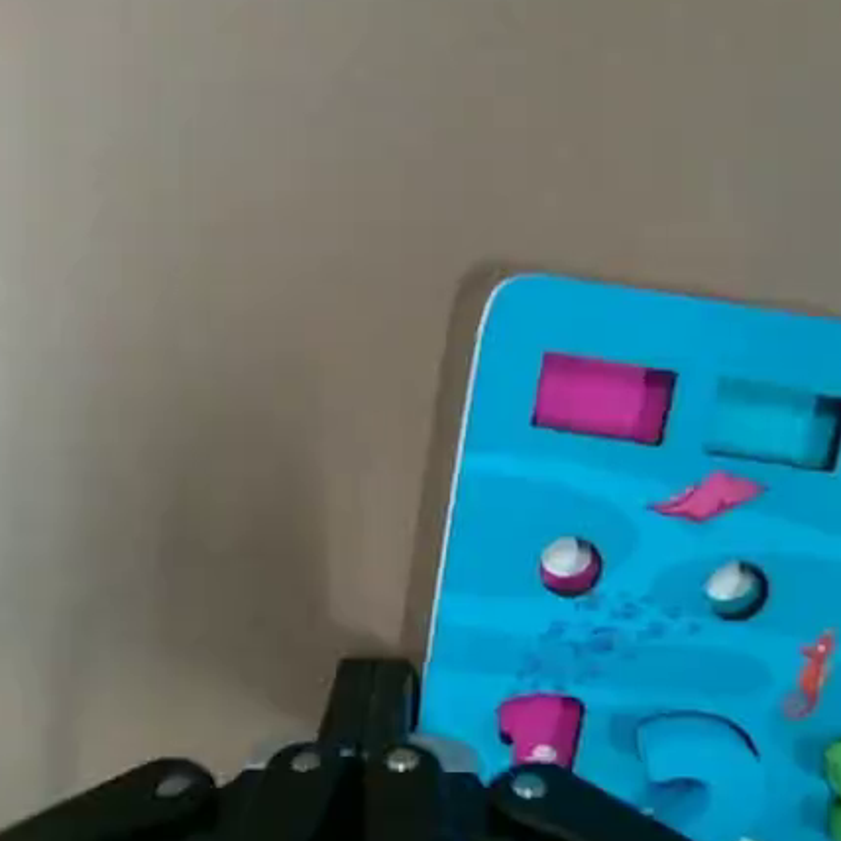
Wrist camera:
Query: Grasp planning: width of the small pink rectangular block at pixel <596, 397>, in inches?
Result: 0.5 in.
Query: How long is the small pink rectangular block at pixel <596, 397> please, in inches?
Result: 0.9 in.
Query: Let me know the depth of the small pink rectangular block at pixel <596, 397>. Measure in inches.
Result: 5.4 in.
